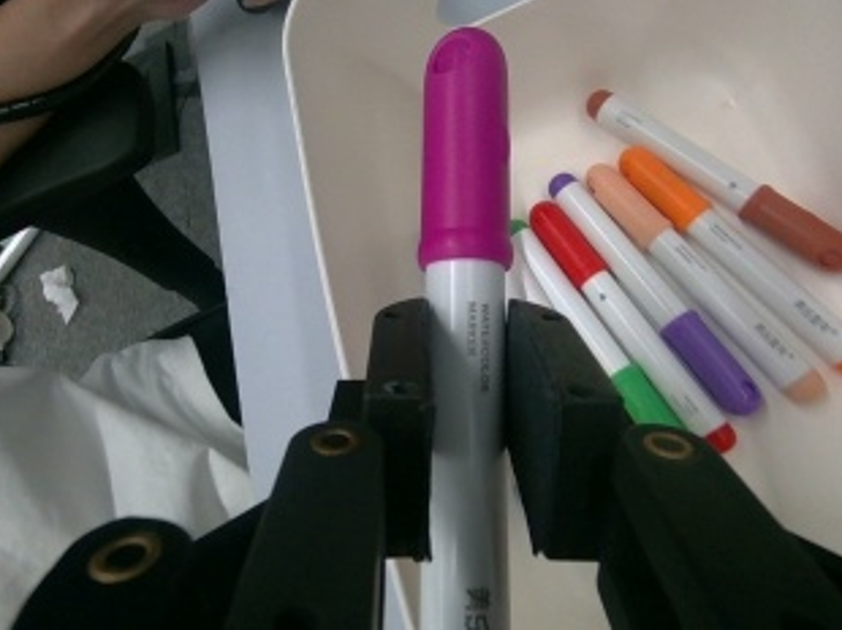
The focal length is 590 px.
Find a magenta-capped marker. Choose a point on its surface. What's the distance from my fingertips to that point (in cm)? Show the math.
Where the fingertips would meet: at (453, 338), depth: about 11.2 cm
Magenta-capped marker: at (465, 215), depth: about 11.0 cm
Forward = object depth - fingertip depth = 11.0 - 11.2 = -0.2 cm
Right of the fingertips: about 0.2 cm
Down from the fingertips: about -2.3 cm
Straight-line distance = sqrt(forward^2 + right^2 + down^2) = sqrt((-0.2)^2 + 0.2^2 + (-2.3)^2) = 2.3 cm
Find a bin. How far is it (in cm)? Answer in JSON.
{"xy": [813, 77], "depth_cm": 24.4}
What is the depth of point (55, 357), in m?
1.297
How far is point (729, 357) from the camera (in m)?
0.238
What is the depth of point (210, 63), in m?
0.396
